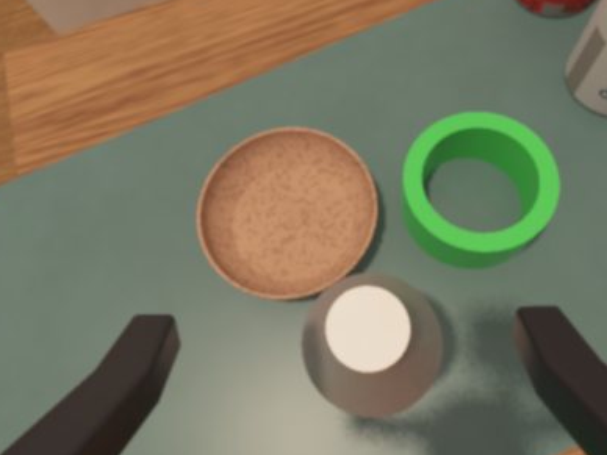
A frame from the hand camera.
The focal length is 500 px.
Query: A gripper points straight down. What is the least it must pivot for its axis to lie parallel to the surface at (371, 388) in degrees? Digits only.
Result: 29
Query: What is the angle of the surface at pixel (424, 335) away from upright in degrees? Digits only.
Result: 29
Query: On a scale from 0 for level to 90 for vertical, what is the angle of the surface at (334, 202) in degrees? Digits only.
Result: 0
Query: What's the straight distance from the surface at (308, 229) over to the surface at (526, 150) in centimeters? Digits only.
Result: 16.1
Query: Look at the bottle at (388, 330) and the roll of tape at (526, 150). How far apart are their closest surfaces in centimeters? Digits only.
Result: 5.0
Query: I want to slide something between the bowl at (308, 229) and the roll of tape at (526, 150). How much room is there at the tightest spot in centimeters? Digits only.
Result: 1.9
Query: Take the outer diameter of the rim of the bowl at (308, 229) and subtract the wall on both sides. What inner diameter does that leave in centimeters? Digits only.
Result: 12.3
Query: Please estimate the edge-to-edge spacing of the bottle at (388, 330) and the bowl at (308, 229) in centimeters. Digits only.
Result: 2.0
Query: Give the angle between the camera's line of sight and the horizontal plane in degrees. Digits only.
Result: 70
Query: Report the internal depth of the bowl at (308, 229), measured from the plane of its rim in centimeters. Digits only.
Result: 2.8
